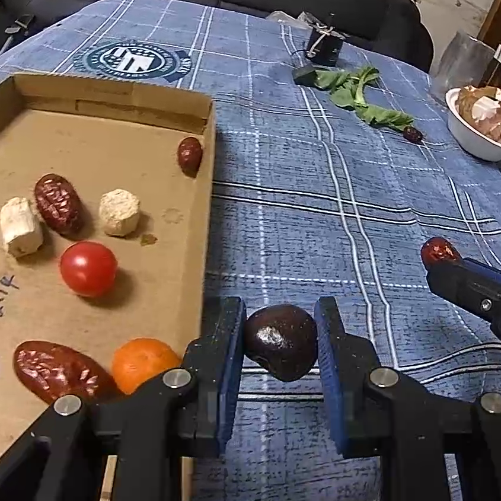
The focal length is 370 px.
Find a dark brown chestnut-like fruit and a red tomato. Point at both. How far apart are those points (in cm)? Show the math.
Dark brown chestnut-like fruit: pixel (280, 336), depth ≈ 11.1 cm
Red tomato: pixel (89, 267), depth ≈ 16.7 cm
Offset across the image ≈ 9.8 cm
Depth offset = 16.7 − 11.1 = 5.6 cm
Distance = √(offset across the image² + depth offset²) = √(9.8² + 5.6²) = 11.3 cm
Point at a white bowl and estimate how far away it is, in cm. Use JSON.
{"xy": [471, 140], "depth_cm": 46.7}
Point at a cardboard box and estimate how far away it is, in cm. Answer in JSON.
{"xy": [109, 135], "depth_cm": 28.5}
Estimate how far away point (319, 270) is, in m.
0.25
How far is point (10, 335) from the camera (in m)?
0.14
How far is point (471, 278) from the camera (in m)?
0.15
